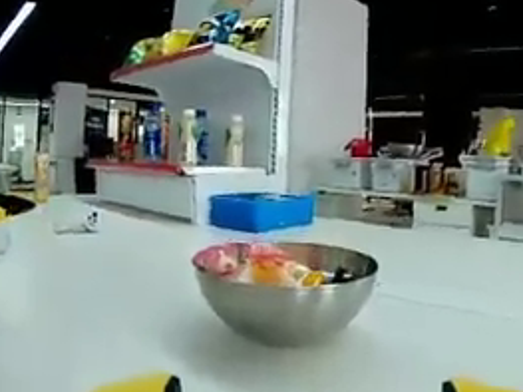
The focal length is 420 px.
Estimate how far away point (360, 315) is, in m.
0.529
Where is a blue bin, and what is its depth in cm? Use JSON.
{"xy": [261, 211], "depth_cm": 111.5}
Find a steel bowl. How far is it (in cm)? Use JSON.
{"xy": [285, 293], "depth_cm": 35.5}
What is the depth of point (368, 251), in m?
0.925
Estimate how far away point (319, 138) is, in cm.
345.5
